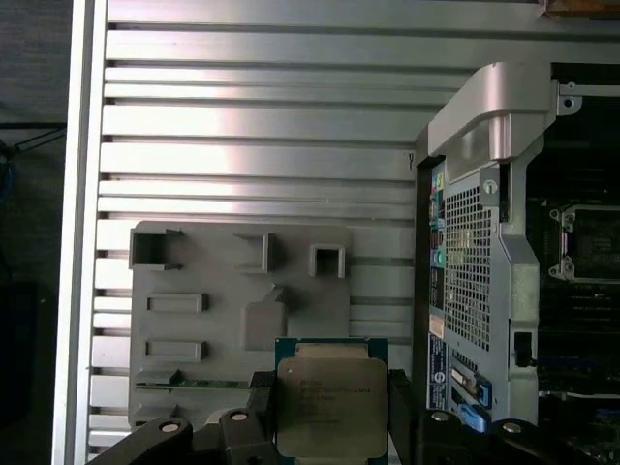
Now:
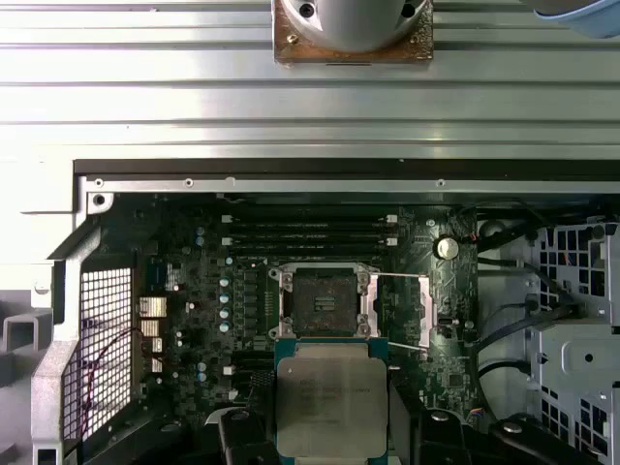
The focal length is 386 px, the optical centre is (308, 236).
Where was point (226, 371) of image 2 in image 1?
hidden
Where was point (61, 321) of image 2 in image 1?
[507, 219]
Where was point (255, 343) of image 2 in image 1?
hidden
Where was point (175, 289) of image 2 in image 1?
hidden
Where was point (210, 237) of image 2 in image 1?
hidden
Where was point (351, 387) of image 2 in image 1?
moved
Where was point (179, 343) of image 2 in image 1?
hidden
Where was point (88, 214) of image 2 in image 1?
[557, 116]
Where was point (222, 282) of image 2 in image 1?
hidden
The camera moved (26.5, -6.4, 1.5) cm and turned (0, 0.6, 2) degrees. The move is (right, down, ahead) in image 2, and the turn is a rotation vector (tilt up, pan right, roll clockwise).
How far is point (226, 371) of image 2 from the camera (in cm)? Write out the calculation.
In image 1: hidden, so can't triangulate
Depth by eye ≈ 33.6 cm
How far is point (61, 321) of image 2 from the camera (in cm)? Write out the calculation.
In image 1: (507, 219)
Lens distortion: small
With the camera's turn undone = (507, 219) rotated by (0, -0.6, -2) degrees = (501, 212)
Disparity in x = 501 - 61 = 440 px
Pixels from centre = 501 - 308 = 193 px
Depth = (focal length · move right - pixels from centre · move ahead) / disparity = (386 · 26.5 - 193 · 1.5) / 440 = (10229 - 289.5) / 440 = 9939.5 / 440 = 22.6 cm
